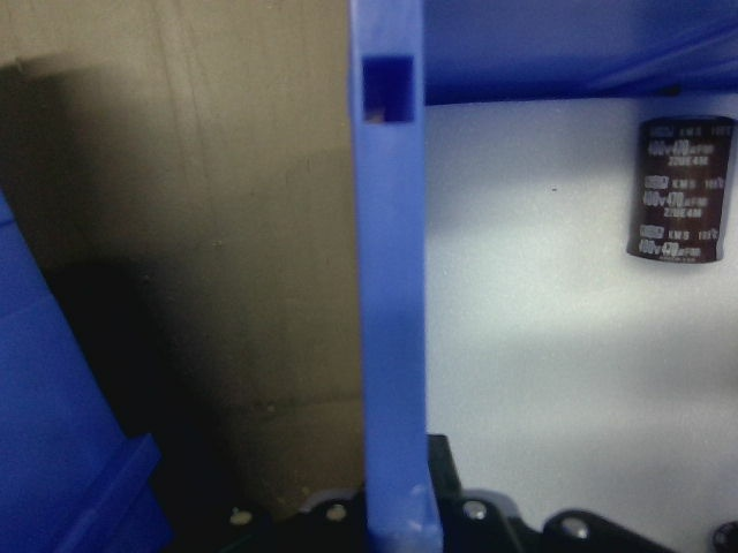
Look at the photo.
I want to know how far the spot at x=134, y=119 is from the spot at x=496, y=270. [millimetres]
176 mm
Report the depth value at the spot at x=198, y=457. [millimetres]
285 mm
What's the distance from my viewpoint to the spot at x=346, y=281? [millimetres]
268 mm
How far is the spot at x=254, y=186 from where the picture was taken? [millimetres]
254 mm
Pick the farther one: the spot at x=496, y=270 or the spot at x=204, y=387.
The spot at x=204, y=387
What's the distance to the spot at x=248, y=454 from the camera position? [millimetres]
287 mm
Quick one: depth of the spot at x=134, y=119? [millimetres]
244 mm
